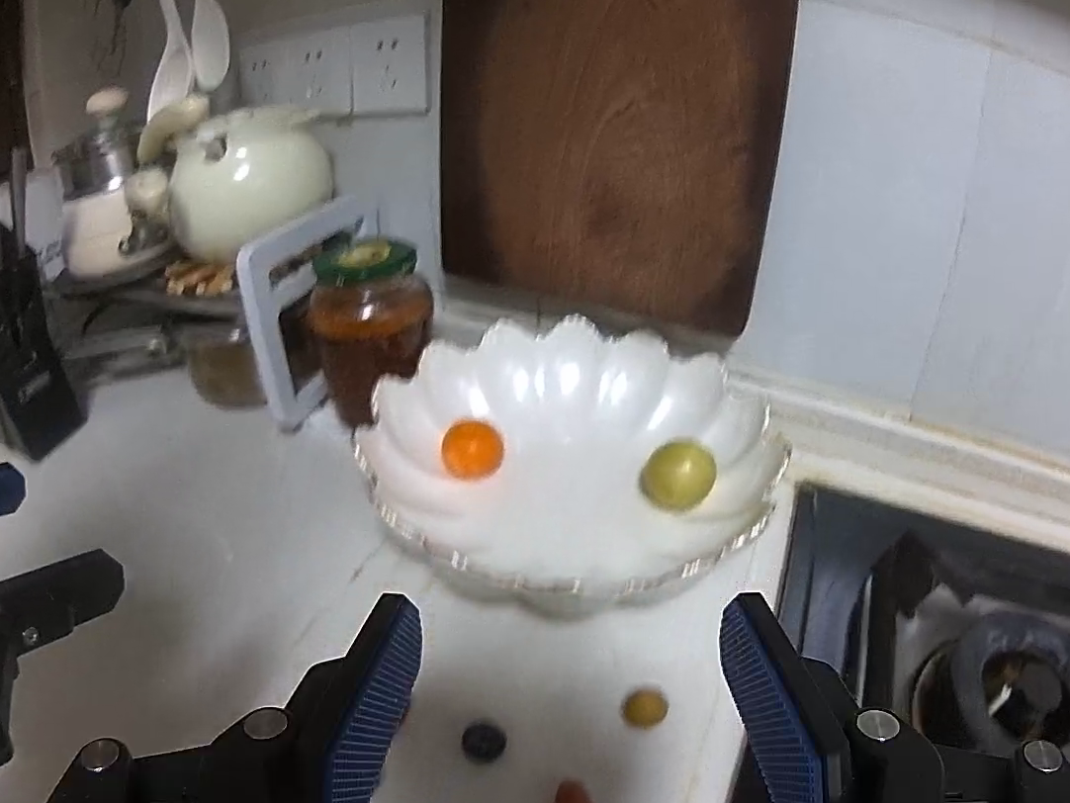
Operator: If the arm must approach the orange fruit at (x=471, y=448) from the side without crossing over the green fruit at (x=679, y=475) in the image, should it come from the right or left?
A) right
B) left
Robot: B
Operator: If a scanner read the photo column by column starting from the left, which would it reach first: the green fruit at (x=679, y=475) or the orange fruit at (x=471, y=448)?
A) the green fruit
B) the orange fruit
Robot: B
